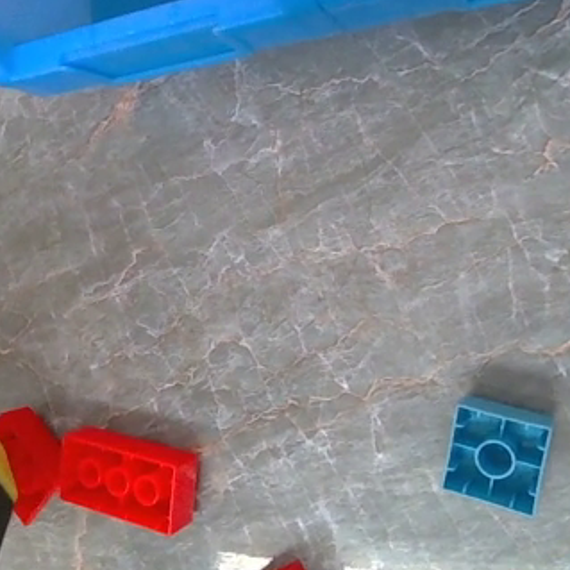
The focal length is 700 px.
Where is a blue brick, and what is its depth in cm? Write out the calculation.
Pixel: (499, 442)
Opposite edges: (487, 501), (508, 406)
Size in pixels = sqrt((508 - 487)**2 + (501 - 406)**2) = 97 px
Real size ~ 3.4 cm
Distance from the camera = focal length * real size / size in pixels = 700 * 3.4 / 97 = 24.5 cm
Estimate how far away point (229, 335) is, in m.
0.313
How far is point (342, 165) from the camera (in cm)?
28.9
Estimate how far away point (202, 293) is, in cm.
32.0
